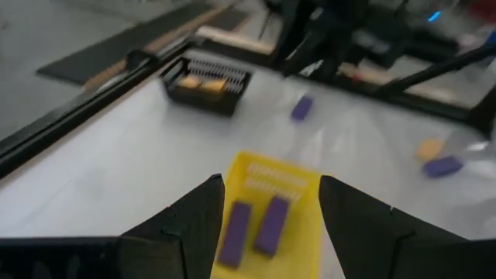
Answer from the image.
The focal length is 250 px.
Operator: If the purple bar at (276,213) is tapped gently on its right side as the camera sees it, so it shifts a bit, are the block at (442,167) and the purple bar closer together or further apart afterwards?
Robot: further apart
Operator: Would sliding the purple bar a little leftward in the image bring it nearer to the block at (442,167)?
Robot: no
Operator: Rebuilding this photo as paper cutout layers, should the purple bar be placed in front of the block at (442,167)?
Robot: yes
